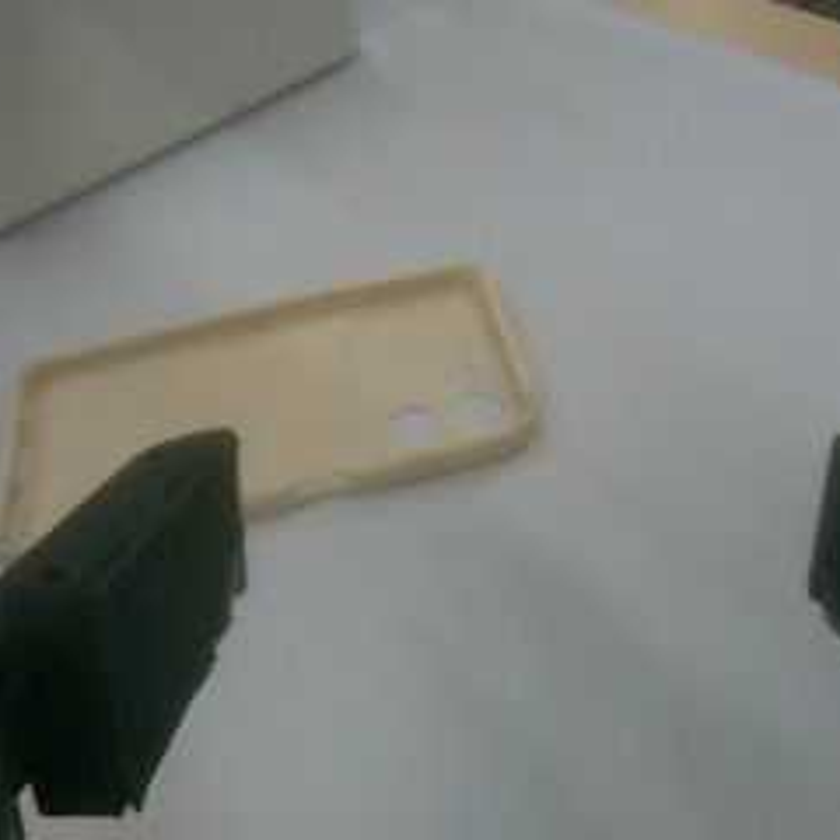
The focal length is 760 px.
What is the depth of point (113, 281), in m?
0.298
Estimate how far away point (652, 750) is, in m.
0.177
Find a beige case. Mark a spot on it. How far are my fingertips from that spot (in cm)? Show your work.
Where the fingertips would meet: at (517, 463), depth: about 11.2 cm
Beige case: at (369, 386), depth: about 25.3 cm
Ahead = object depth - fingertip depth = 25.3 - 11.2 = 14.1 cm
Right of the fingertips: about -3.8 cm
Down from the fingertips: about -1.7 cm
Straight-line distance = sqrt(ahead^2 + right^2 + down^2) = sqrt(14.1^2 + (-3.8)^2 + (-1.7)^2) = 14.7 cm
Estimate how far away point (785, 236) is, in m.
0.279
